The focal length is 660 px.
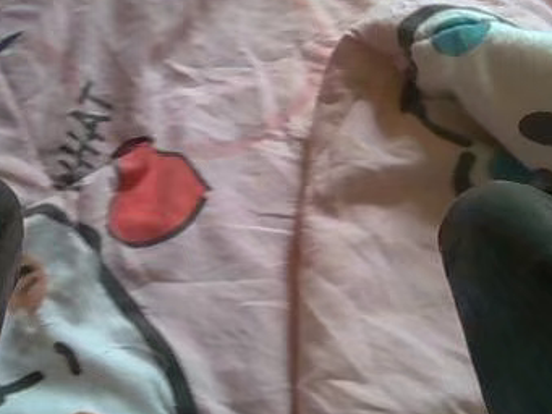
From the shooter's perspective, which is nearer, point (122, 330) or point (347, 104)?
point (122, 330)

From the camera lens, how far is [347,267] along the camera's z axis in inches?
13.28

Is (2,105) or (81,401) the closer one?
(81,401)

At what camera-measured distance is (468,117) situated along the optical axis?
1.181ft

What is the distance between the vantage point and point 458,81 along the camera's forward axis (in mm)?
352

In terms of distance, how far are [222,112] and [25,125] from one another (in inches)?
4.70

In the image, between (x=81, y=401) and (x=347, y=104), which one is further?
(x=347, y=104)

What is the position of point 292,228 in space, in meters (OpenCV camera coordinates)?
(0.008, 0.012, 0.368)

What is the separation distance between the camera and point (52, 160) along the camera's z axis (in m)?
0.358

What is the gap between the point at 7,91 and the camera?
36.9 centimetres

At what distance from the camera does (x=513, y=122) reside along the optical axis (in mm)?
338

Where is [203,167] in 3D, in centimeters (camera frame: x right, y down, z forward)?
(-4.4, -2.3, 38.7)

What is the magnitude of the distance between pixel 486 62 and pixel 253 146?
0.444 ft

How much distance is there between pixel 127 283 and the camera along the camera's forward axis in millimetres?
341

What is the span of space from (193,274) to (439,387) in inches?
5.23

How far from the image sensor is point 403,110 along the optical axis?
0.382 metres

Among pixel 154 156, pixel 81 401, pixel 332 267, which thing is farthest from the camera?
pixel 154 156

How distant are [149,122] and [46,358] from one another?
152 mm

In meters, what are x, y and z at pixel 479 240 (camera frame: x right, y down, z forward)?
(0.028, 0.005, 0.097)

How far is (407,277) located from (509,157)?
0.084 m

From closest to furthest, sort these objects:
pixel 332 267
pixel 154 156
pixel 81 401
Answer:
pixel 81 401 < pixel 332 267 < pixel 154 156

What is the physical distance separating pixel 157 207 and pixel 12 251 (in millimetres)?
275

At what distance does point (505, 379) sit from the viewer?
0.090 metres
